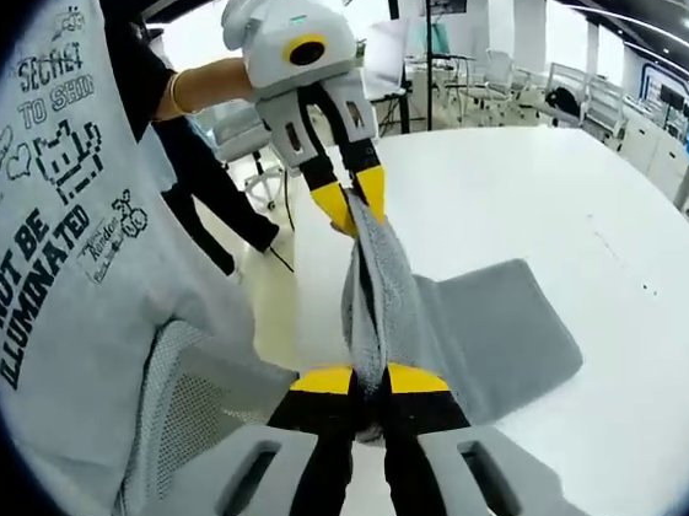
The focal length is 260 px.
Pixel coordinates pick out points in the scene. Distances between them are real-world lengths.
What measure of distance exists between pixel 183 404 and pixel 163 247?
14.3cm

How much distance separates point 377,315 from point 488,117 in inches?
142.52

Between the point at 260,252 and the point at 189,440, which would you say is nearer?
the point at 189,440

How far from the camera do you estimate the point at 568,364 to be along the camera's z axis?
0.698 ft

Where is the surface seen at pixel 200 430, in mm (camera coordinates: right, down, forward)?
(-133, 157, 169)

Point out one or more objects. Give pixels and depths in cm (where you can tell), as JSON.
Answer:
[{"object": "towel", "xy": [484, 338], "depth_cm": 27.2}, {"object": "mesh chair", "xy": [189, 413]}, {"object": "table", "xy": [619, 270]}, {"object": "shirt", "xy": [54, 235]}]

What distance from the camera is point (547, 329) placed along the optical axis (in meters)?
0.252

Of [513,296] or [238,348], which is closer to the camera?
[238,348]

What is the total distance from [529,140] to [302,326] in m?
0.831

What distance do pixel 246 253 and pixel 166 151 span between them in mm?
897

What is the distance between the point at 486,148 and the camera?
1.925 ft

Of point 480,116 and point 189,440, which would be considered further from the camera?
point 480,116

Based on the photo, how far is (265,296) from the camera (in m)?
1.370

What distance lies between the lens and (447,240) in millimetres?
389

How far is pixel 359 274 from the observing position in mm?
143

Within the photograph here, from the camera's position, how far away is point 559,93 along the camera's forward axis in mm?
1422

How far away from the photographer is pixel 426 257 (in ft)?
1.227

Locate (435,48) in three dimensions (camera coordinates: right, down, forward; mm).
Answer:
(614, -1483, 1304)
